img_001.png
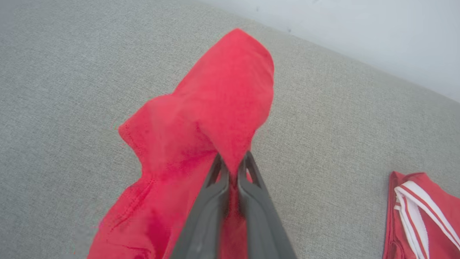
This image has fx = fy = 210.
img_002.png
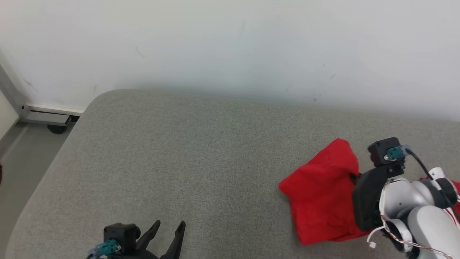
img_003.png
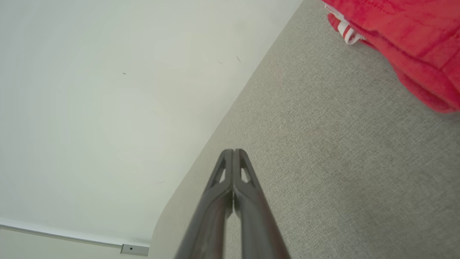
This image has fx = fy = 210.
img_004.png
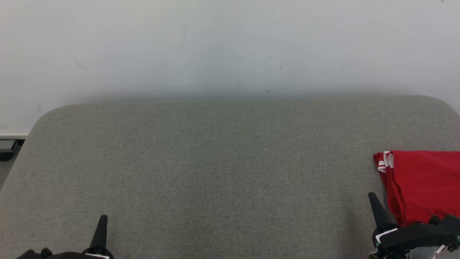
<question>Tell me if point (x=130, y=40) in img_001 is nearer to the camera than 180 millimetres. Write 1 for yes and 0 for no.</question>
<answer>0</answer>
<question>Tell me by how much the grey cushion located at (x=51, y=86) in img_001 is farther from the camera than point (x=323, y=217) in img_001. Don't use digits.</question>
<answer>Thirty-nine millimetres</answer>
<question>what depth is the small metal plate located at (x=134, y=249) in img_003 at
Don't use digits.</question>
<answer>One thousand sixty-four millimetres</answer>
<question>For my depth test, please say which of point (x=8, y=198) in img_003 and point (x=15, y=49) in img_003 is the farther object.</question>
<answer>Point (x=8, y=198) in img_003</answer>
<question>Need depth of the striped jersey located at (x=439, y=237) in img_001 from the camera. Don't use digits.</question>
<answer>Two hundred seven millimetres</answer>
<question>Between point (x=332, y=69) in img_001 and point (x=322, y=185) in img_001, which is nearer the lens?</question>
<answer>Point (x=322, y=185) in img_001</answer>
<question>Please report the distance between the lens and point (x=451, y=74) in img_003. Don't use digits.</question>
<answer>Eighty millimetres</answer>
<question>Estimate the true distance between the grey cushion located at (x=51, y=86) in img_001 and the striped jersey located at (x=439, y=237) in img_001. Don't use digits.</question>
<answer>Four hundred seventy-seven millimetres</answer>
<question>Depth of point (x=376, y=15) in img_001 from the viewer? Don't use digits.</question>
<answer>Four hundred two millimetres</answer>
